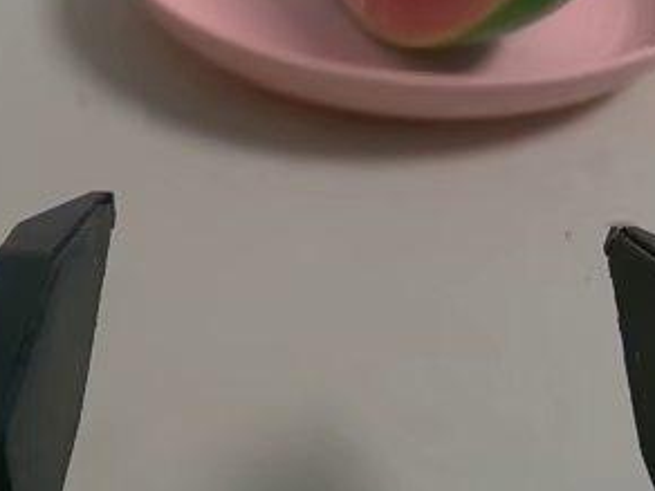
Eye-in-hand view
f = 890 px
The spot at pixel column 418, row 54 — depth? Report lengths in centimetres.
24.8 centimetres

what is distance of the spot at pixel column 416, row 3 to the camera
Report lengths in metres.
0.232 metres

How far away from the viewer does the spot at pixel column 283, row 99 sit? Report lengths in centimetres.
23.8 centimetres

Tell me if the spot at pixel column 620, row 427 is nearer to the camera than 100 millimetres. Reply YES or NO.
NO

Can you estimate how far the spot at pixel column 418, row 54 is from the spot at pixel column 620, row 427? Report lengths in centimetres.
12.4 centimetres

